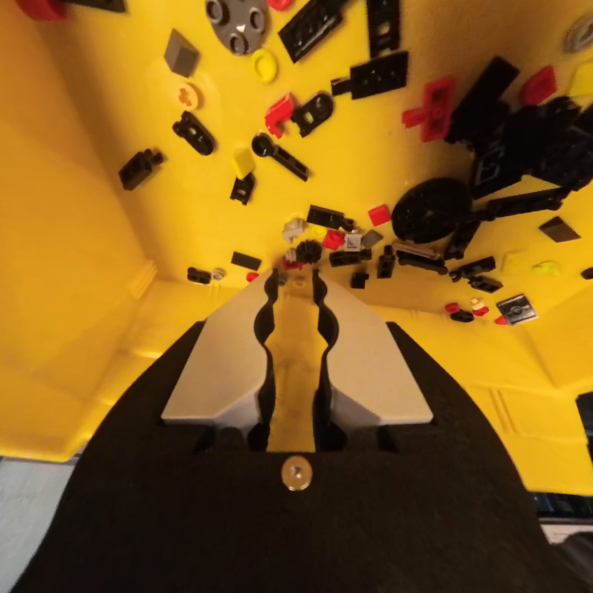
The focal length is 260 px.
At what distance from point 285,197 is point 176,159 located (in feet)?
0.152

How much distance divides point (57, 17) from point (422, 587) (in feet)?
0.489

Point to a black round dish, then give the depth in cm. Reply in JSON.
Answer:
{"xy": [430, 211], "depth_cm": 11.3}

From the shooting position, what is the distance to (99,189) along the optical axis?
109mm

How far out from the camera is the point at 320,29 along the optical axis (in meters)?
0.070

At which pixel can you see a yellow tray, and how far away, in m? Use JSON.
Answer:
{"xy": [77, 224], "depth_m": 0.100}

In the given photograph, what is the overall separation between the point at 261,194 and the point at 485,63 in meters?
0.085

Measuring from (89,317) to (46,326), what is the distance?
0.020m

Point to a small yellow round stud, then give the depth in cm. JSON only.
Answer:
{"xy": [298, 283], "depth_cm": 16.3}

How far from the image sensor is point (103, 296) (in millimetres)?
122

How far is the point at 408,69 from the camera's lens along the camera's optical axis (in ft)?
0.254

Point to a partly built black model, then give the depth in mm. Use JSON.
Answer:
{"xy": [522, 148], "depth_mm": 88}

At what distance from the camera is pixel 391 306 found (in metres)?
0.179

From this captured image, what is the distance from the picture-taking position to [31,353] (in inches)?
3.60

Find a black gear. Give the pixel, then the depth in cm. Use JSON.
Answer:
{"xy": [308, 250], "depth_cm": 13.1}

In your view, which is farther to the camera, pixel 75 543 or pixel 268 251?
pixel 268 251

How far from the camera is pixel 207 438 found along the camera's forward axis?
0.201ft

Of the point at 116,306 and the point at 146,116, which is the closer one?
the point at 146,116

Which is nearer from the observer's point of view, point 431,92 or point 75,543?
point 75,543

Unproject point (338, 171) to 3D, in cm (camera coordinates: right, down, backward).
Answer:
(1.7, -5.1, -10.4)

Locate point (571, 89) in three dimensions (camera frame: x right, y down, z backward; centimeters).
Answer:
(8.4, -6.3, -7.7)

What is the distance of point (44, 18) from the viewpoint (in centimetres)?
7.1
